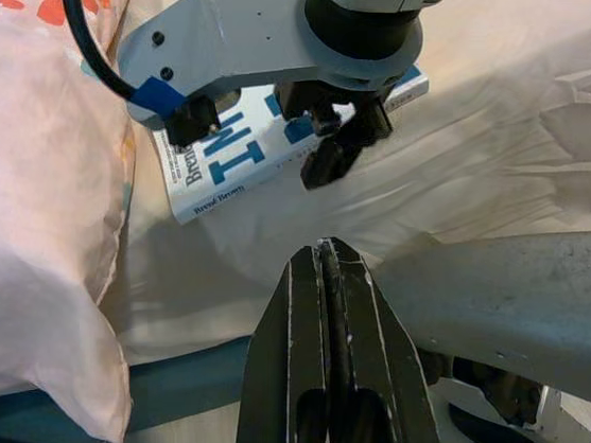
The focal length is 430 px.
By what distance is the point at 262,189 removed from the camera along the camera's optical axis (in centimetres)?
31.9

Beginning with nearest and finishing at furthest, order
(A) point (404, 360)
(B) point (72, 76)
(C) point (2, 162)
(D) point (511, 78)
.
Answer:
(A) point (404, 360)
(C) point (2, 162)
(D) point (511, 78)
(B) point (72, 76)

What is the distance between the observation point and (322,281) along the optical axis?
0.289 ft

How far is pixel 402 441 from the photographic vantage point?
0.062 metres

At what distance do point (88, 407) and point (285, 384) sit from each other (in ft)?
0.734

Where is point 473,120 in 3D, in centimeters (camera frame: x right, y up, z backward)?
(12.6, 7.2, -30.7)

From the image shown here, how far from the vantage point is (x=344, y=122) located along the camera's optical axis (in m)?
0.252

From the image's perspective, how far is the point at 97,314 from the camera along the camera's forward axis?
0.838 ft

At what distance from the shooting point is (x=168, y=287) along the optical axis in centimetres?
34.3

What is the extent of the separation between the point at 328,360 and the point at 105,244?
0.248 metres

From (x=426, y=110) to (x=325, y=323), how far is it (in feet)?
0.872

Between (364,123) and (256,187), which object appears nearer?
(364,123)

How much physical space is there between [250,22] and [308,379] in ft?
0.517

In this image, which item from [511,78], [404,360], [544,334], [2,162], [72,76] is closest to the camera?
[404,360]

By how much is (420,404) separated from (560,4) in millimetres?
364

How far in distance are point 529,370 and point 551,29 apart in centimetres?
23.6

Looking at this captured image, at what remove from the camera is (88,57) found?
16.1 centimetres

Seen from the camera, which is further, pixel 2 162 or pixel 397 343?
pixel 2 162

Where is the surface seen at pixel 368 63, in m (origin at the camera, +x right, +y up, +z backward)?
(0.032, 0.070, -0.190)

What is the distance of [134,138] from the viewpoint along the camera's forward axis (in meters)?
0.370

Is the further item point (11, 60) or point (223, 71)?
point (11, 60)

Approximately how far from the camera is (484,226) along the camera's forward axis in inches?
14.69

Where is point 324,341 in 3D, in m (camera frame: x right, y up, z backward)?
(0.005, -0.021, -0.075)
